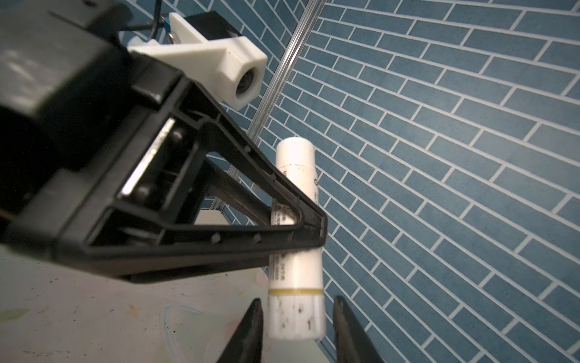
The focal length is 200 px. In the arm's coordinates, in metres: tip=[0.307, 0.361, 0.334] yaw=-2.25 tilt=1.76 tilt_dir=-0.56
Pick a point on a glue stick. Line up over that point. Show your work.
Glue stick: at (296, 273)
Where the gripper would land: (292, 307)
Error right in the picture ≈ -0.010 m
Error up in the picture ≈ -0.007 m (measured parallel to the ground, though from here the point appears above the landing spot)
Picture right, in the arm's axes = (cos(yaw), sin(yaw)) = (cos(-2.25), sin(-2.25)) = (-0.628, -0.778)
Picture up, in the arm's axes = (-sin(yaw), cos(yaw)) = (0.778, -0.628)
Move = error right * picture right + error up * picture up = -0.010 * (-0.628, -0.778) + (-0.007) * (0.778, -0.628) = (0.001, 0.012) m
Goal = tip + move = (0.307, 0.361) + (0.001, 0.012) = (0.308, 0.373) m
Distance to move = sqrt(0.001^2 + 0.012^2) = 0.012 m
Lined up before moving (within 0.02 m)? 0.012 < 0.02, so yes
